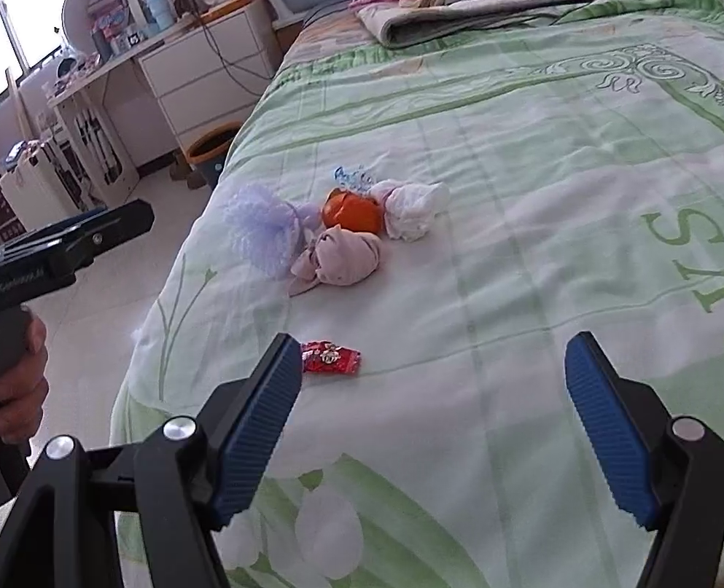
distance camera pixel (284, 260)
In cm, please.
It's 34.9 cm away.

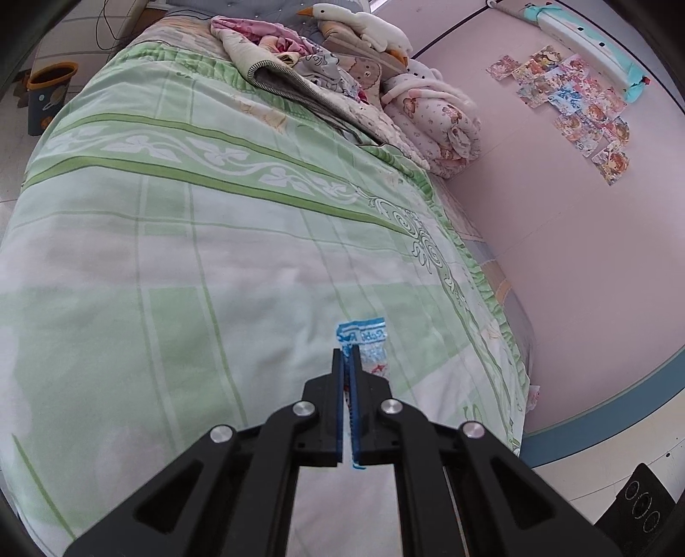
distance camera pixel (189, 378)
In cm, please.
It's 11.9 cm away.

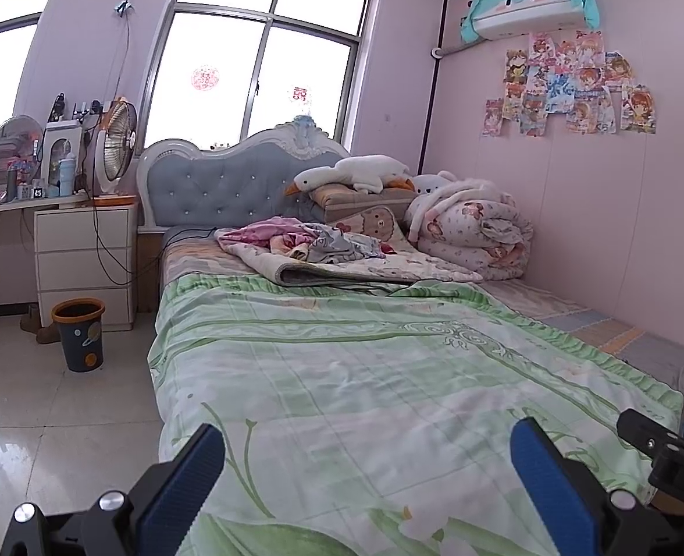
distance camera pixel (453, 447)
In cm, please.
It's 36.8 cm away.

